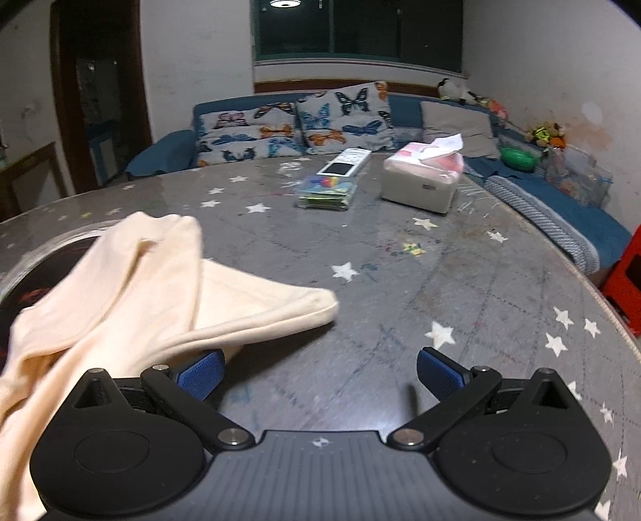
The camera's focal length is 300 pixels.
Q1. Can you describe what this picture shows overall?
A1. A black gripper with blue pads points across a round table, with a cream-coloured garment lying crumpled on the left. Further back on the table are a pack of tissues and a white device with a dark screen resting on a small stack. Behind the table is a blue sofa with butterfly-patterned cushions, and some toys sit in the corner on the right.

Q2. Estimate the distance between the camera and the point at (400, 280). (in cm) Answer in JSON.
A2. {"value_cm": 23.5}

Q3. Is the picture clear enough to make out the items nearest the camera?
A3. Yes, the nearby items are reasonably sharp and easy to make out.

Q4. distance from pixel (128, 146) to pixel (309, 408) in cm? Answer in JSON.
A4. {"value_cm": 397.4}

Q5. Which is nearer to the camera, would you say: pixel (158, 486) or pixel (151, 313)? Answer in JSON.
A5. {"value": "pixel (158, 486)"}

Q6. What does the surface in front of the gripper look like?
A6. It is a grey, rounded tabletop decorated with scattered white stars.

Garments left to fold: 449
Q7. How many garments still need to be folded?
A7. There are 449 garments left to fold.

